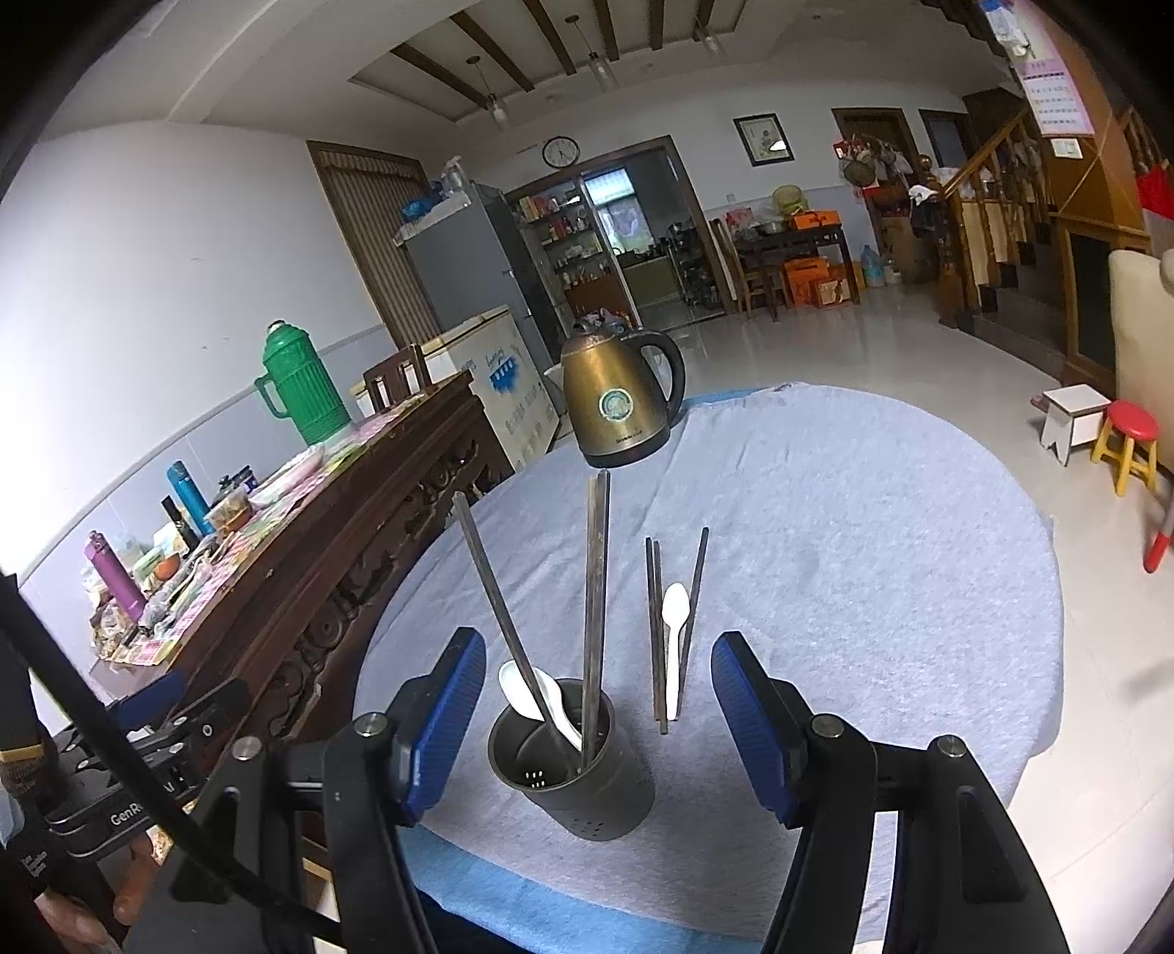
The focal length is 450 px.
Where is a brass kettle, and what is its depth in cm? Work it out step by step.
Pixel: (621, 415)
Opposite edges: (620, 335), (631, 461)
Span in pixels = √((631 − 620)² + (461 − 335)²) = 126 px
True span ≈ 20.6 cm
Depth = focal length × true span / span in pixels = 450 × 20.6 / 126 = 73.6 cm
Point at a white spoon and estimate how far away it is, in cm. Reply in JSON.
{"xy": [674, 610], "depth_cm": 41.3}
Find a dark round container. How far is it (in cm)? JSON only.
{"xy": [601, 803], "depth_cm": 22.9}
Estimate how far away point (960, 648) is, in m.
0.255
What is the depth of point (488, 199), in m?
2.460
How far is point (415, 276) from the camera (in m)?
2.647
